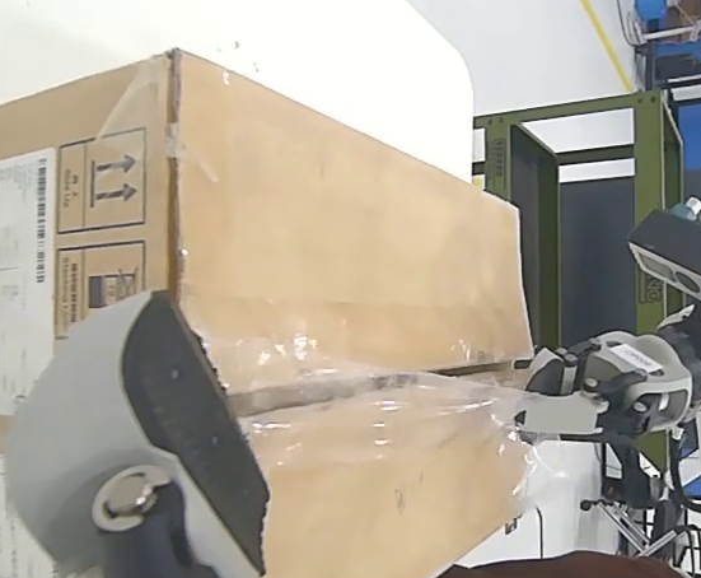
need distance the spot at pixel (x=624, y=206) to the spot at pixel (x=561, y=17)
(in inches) 80.7 inches.
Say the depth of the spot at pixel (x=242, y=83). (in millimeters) 242 millimeters.
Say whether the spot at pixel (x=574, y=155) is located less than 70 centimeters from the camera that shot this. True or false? False.
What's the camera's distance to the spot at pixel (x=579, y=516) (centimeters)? 312.3 centimeters.
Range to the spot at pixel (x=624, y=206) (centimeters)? 145.9 centimeters.
